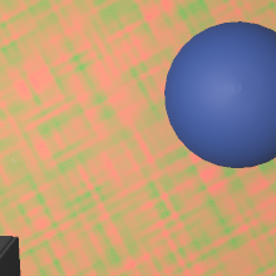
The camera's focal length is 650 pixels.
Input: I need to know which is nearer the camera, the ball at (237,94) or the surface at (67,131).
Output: That's the ball at (237,94).
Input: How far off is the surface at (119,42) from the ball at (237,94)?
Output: I'd say 10 cm.
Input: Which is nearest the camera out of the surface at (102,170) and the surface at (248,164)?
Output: Pretty sure it's the surface at (248,164).
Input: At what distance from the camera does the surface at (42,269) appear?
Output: I'd estimate 34 cm.
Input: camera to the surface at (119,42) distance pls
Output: Roughly 34 cm.
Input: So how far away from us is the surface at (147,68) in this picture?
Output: It's roughly 34 cm from the lens.
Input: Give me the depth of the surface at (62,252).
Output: Roughly 34 cm.
